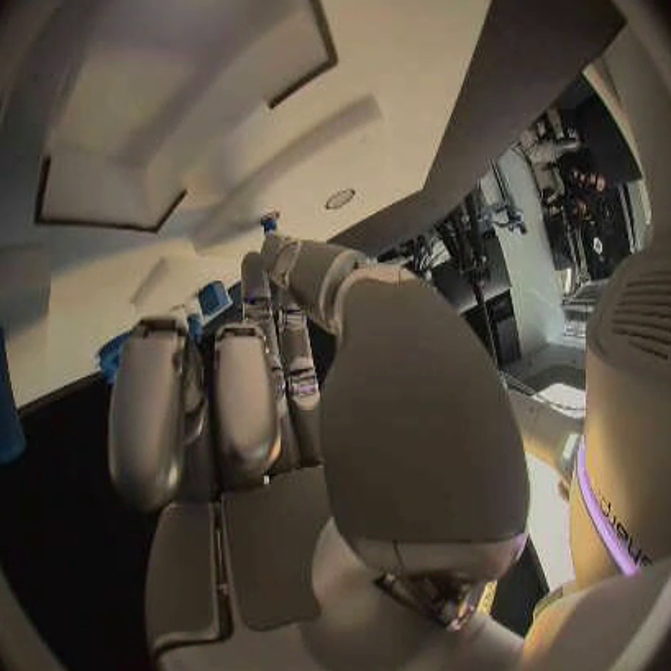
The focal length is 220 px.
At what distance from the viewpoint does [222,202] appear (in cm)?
8.9

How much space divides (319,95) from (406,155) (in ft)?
0.309

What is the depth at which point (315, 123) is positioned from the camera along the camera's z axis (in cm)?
7.3

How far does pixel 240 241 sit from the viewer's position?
0.130 meters

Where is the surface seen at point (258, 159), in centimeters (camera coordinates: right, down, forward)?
(-3.2, -5.8, 7.7)

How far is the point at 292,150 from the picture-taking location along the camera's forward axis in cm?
8.1

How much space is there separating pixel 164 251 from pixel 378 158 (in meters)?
0.131

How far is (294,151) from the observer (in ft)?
0.268

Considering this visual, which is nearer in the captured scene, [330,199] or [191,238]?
[191,238]

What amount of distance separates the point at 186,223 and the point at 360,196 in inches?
5.01

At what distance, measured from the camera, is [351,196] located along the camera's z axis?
0.152 m

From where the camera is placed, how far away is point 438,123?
0.105 meters

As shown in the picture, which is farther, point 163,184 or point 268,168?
point 268,168

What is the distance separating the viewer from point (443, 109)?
0.092m

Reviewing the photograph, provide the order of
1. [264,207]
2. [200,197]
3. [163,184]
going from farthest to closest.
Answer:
[264,207]
[200,197]
[163,184]

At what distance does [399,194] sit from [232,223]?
0.556ft

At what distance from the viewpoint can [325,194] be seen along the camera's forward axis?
0.128m

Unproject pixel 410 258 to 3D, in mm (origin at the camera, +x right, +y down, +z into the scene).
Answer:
(502, -411, 1389)

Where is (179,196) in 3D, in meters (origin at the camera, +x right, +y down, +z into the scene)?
(-0.046, -0.033, 0.051)

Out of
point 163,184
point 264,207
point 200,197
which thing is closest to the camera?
point 163,184

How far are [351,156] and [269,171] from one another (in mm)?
46

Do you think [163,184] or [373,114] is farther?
[373,114]

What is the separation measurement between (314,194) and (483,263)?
62.4cm
